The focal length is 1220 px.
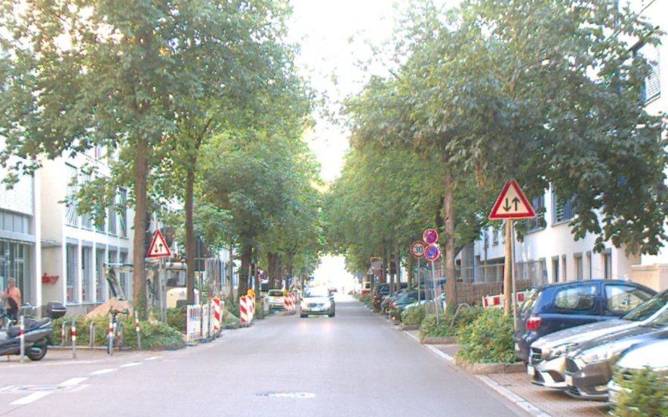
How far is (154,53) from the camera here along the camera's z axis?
29.2m

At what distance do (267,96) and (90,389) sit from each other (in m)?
16.6

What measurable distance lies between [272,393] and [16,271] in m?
28.6

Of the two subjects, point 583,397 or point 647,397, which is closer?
point 647,397

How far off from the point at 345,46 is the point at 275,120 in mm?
5988

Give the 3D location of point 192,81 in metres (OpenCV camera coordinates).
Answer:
(-3.30, -2.84, 28.93)

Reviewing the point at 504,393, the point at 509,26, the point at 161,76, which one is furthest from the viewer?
the point at 161,76

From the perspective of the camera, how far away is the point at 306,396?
16.2m

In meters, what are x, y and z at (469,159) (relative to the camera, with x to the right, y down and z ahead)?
(2.31, -0.80, 20.83)

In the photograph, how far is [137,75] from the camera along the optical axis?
29.0 meters

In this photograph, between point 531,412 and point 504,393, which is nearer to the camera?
point 531,412

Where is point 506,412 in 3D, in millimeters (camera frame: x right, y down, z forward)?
(2108, 2374, 14703)

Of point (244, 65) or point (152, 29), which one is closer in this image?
point (152, 29)

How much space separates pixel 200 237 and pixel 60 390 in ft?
107

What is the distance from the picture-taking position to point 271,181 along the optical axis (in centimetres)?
5739

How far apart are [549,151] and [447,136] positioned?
2109 millimetres

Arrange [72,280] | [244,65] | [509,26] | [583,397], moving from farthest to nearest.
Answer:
1. [72,280]
2. [244,65]
3. [509,26]
4. [583,397]

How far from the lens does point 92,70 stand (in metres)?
34.6

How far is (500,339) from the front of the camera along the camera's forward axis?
21407 millimetres

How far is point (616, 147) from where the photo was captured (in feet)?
72.7

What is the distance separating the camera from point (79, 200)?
4356 centimetres

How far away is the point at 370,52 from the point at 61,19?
31.0 feet

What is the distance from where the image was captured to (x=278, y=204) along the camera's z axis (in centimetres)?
5788
